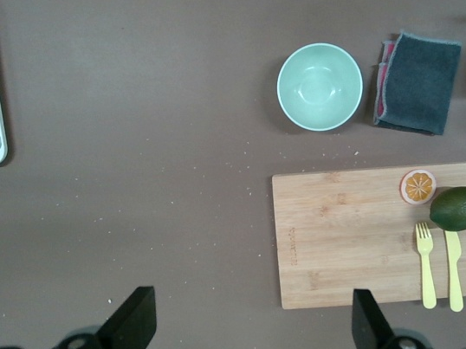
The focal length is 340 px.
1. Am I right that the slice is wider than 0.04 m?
Yes.
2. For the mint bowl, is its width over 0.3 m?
No.
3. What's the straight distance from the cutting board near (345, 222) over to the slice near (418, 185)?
0.132 m.
